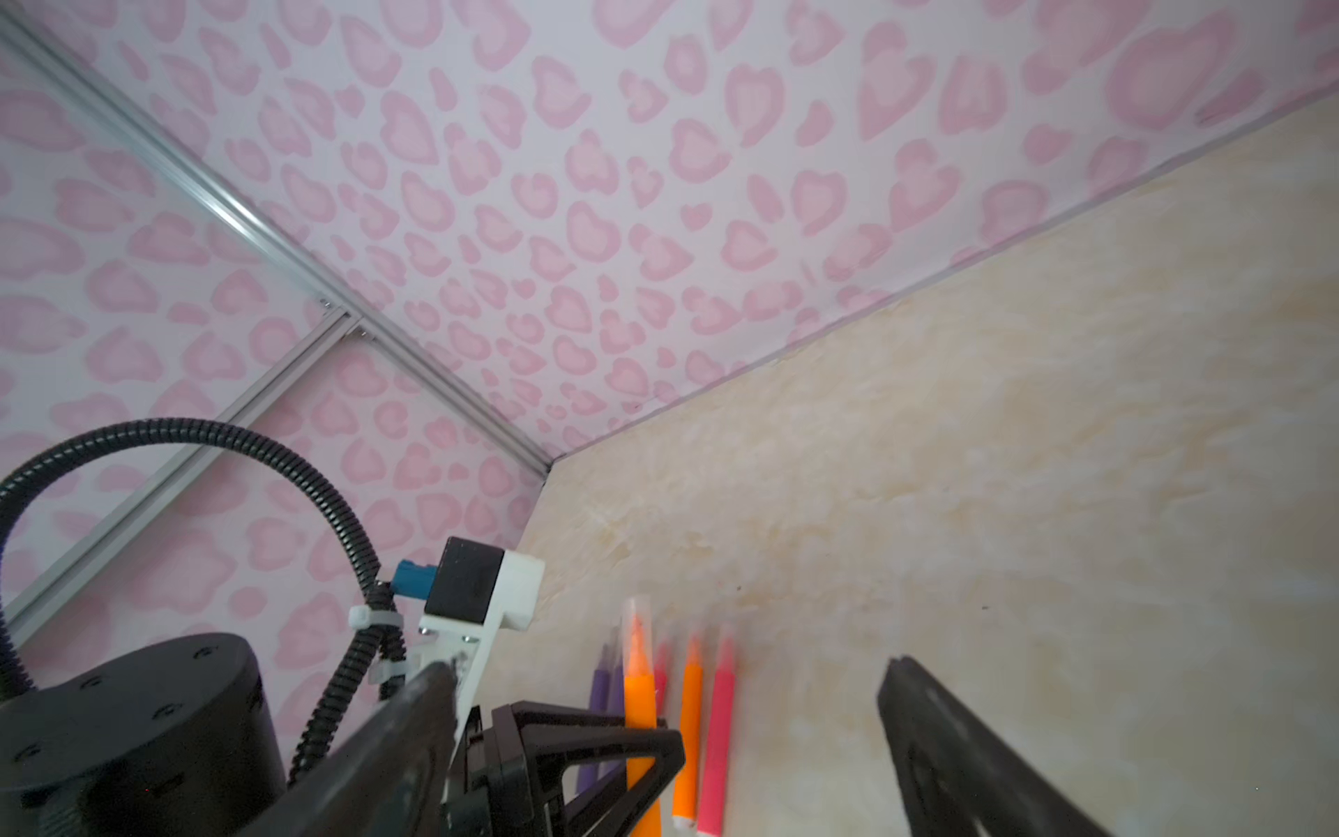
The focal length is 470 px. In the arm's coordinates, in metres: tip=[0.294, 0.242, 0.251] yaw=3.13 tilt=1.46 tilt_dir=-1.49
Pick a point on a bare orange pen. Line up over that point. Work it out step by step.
Bare orange pen: at (639, 675)
Spot straight below the gripper: below the picture
Error right in the picture ≈ -0.098 m
Error up in the picture ≈ 0.075 m
Picture right, in the arm's axes = (cos(yaw), sin(yaw)) = (cos(3.13), sin(3.13)) = (-1.000, 0.012)
Picture up, in the arm's axes = (-sin(yaw), cos(yaw)) = (-0.012, -1.000)
Move = error right × picture right + error up × picture up = -0.098 × (-1.000, 0.012) + 0.075 × (-0.012, -1.000) = (0.097, -0.076) m
Target = tip + move = (0.294, 0.242) + (0.097, -0.076) = (0.391, 0.166) m
Distance to move = √(0.097² + (-0.076)²) = 0.123 m
Lined up before the move (within 0.02 m)? 0.123 ≥ 0.02, so no
